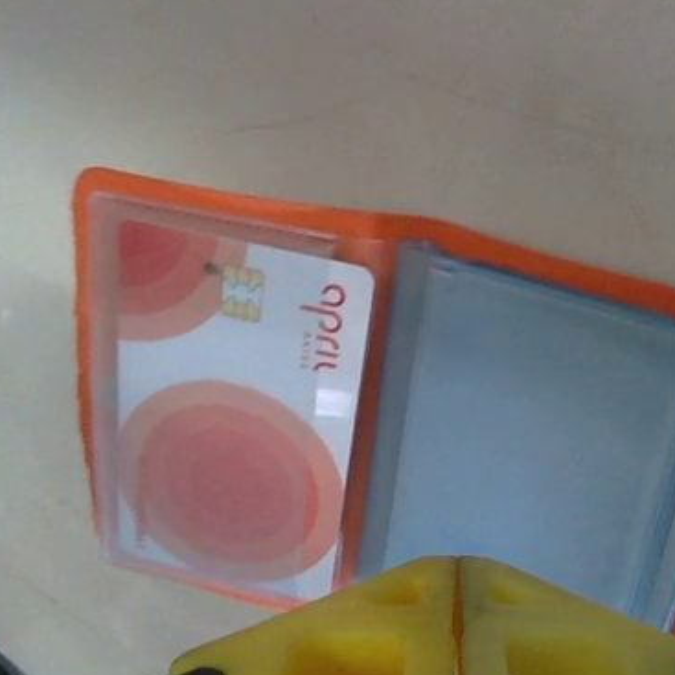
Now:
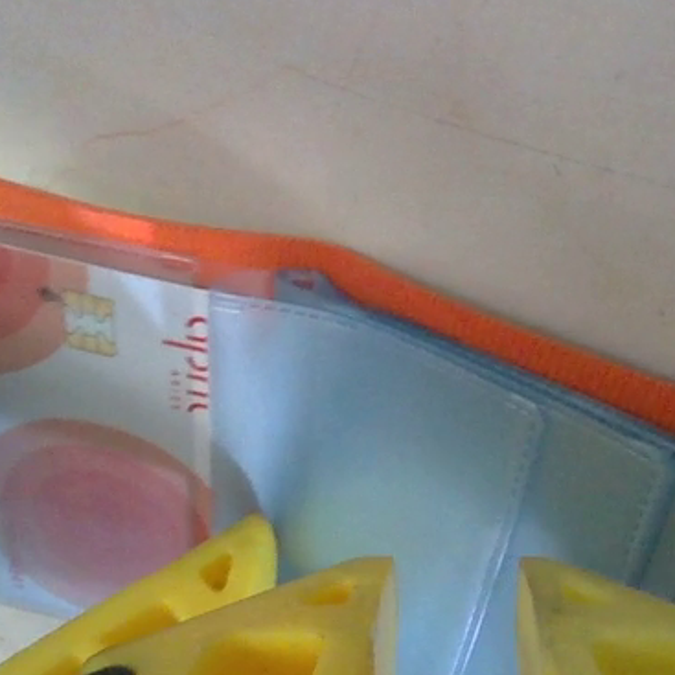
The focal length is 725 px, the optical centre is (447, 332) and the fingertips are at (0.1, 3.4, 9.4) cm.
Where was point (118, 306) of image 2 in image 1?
[267, 277]
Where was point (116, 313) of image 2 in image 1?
[265, 283]
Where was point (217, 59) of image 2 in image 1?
[350, 70]
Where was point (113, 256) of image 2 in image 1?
[268, 235]
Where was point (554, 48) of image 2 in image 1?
[615, 64]
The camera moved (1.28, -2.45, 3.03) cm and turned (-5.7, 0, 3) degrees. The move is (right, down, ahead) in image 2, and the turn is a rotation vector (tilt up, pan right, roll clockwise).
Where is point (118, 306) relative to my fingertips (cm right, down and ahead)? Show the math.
Same point in image 1: (267, 277)
Lens distortion: small
Corrected for the turn = (267, 277) rotated by (5.7, 0, -3) degrees = (260, 213)
Parallax in x = 260 - 118 = 142 px
Pixels from centre = 260 - 447 = -187 px
Depth = (focal length × move right - pixels from centre × move ahead) / parallax = (725 × 1.28 - (-187) × 3.03) / 142 = (928 - (-566.61)) / 142 = 1494.61 / 142 = 10.5 cm
Right of the camera = (x - centre x) × depth / focal length = (118 - 447) × 10.5 / 725 = -4.8 cm
Down from the camera = (y - centre y) × depth / focal length = (306 - 332) × 10.5 / 725 = -0.4 cm
Offset = (right, down, depth) - fingertips = (-4.8, -0.4, 10.5) - (0.1, 3.4, 9.4) = (-4.9, -3.8, 1.1) cm
Between the fingers? no
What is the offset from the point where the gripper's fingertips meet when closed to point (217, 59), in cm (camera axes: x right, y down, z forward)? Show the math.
Same point in image 1: (350, 70)
Lens distortion: small
Corrected for the turn = (350, 70) rotated by (5.7, 0, -3) degrees = (330, -9)
Parallax in x = 330 - 217 = 113 px
Pixels from centre = 330 - 447 = -117 px
Depth = (focal length × move right - pixels from centre × move ahead) / parallax = (725 × 1.28 - (-117) × 3.03) / 113 = (928 - (-354.51)) / 113 = 1282.51 / 113 = 11.3 cm
Right of the camera = (x - centre x) × depth / focal length = (217 - 447) × 11.3 / 725 = -3.6 cm
Down from the camera = (y - centre y) × depth / focal length = (59 - 332) × 11.3 / 725 = -4.3 cm
Offset = (right, down, depth) - fingertips = (-3.6, -4.3, 11.3) - (0.1, 3.4, 9.4) = (-3.7, -7.7, 1.9) cm
Between the fingers? no
